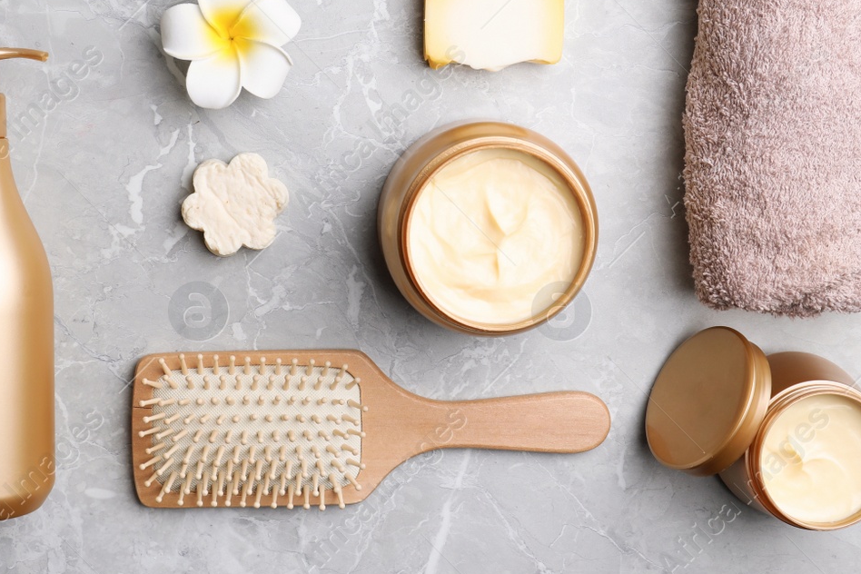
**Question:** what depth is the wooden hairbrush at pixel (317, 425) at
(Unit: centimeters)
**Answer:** 53.8 centimeters

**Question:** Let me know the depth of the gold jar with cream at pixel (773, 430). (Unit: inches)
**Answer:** 20.6 inches

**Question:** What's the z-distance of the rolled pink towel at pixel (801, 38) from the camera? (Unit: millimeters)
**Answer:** 521 millimeters

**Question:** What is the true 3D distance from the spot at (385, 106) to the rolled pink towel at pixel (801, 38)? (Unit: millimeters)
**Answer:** 211 millimeters

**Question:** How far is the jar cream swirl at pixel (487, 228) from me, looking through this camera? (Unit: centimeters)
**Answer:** 51.3 centimeters

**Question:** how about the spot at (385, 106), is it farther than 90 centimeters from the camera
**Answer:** no

